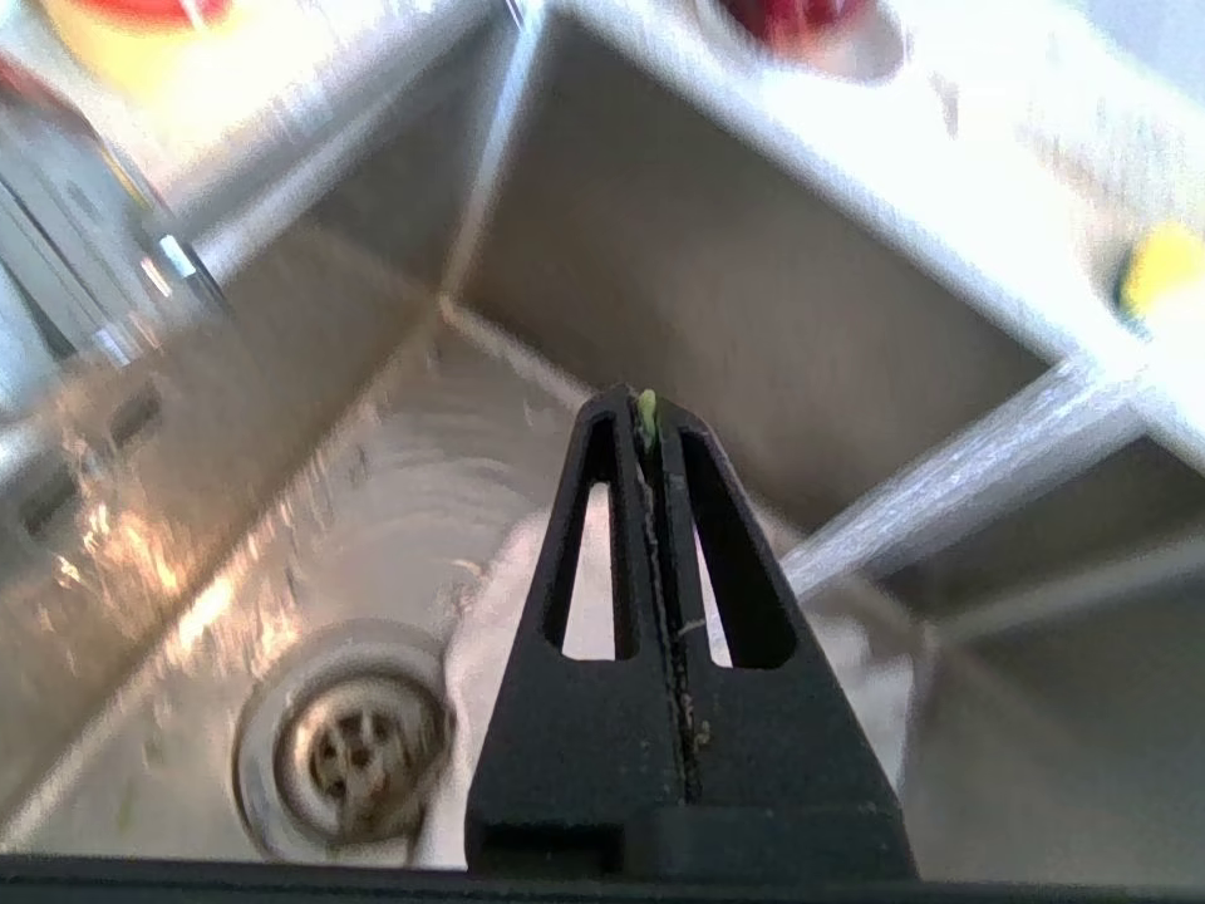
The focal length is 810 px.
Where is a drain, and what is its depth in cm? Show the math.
Position in the image: (343, 726)
Edge pixels: (327, 633), (354, 846)
Size in pixels = √((354 - 327)² + (846 - 633)²) = 215 px
True size ≈ 10.6 cm
Depth = focal length · true size / size in pixels = 810 · 10.6 / 215 = 39.9 cm
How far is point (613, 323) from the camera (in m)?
0.494
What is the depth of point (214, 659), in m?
0.409
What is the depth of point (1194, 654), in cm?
37.2
